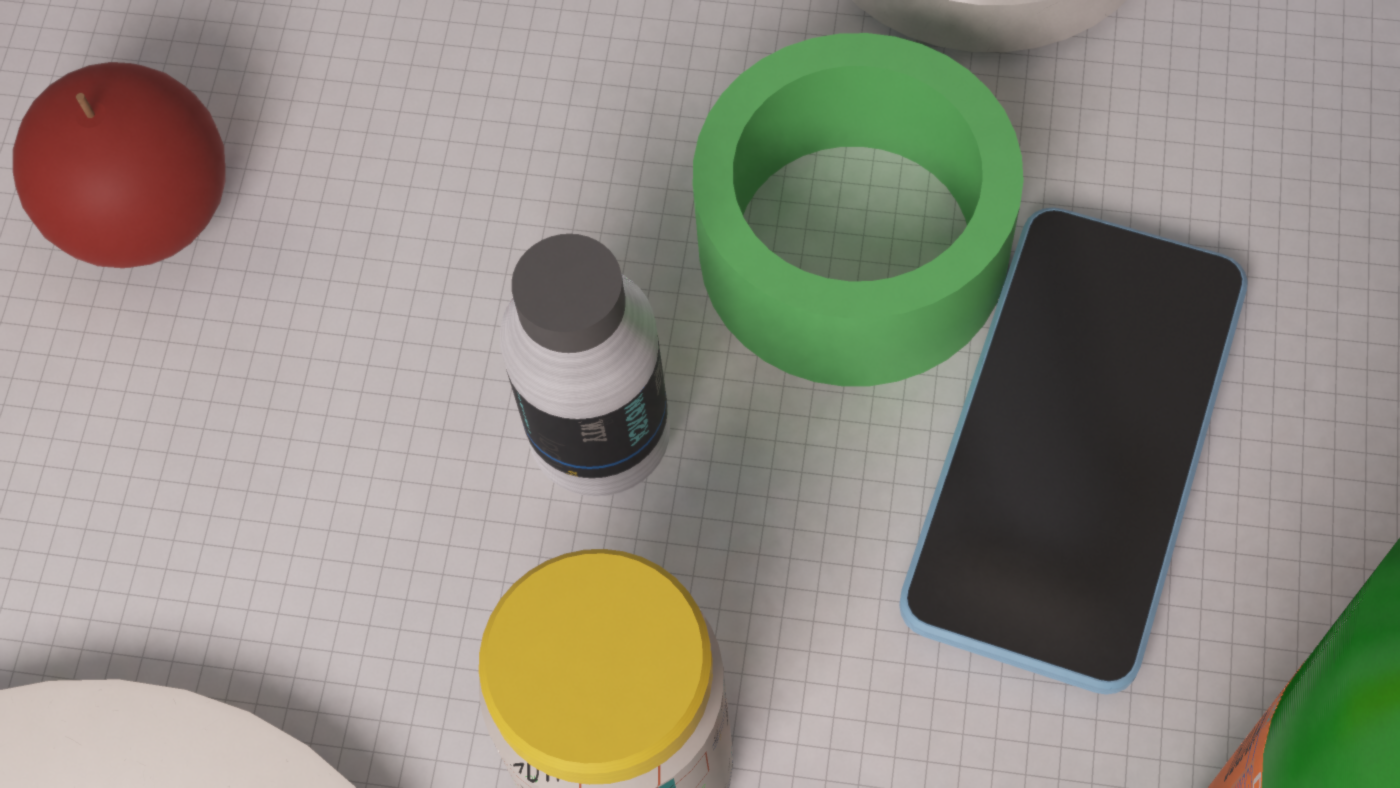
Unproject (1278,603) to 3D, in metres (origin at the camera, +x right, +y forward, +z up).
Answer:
(0.172, 0.607, -0.062)

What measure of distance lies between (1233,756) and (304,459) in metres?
0.302

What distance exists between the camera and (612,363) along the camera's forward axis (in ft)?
1.846

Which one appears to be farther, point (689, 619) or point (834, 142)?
point (834, 142)

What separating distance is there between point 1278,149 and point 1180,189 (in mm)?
36

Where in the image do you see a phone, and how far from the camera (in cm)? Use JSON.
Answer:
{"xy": [1076, 451], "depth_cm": 62.2}

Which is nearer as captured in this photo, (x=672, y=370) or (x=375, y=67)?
(x=672, y=370)

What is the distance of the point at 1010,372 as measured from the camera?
2.079 ft

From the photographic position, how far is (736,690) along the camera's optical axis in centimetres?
60.4

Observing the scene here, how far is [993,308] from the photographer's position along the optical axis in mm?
651

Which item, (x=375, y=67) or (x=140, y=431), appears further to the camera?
(x=375, y=67)

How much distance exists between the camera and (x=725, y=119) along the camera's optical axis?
0.630 meters

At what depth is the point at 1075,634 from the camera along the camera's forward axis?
0.598m

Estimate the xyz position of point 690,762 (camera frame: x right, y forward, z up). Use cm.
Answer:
(-0.2, 50.7, -9.2)

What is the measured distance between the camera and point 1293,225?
2.165 feet

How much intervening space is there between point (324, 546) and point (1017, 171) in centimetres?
24.1

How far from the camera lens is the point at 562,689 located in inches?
19.49
